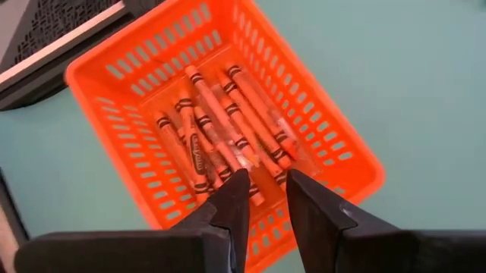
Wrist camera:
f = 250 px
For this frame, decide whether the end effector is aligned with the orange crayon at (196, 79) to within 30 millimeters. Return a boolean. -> false
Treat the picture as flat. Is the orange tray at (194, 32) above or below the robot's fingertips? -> above
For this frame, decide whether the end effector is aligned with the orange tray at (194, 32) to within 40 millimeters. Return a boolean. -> false
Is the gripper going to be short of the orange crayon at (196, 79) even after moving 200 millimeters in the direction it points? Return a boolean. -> false
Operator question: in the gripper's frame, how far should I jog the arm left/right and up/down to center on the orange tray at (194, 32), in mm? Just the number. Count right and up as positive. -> (-48, 67)
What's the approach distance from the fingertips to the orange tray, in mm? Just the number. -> 99
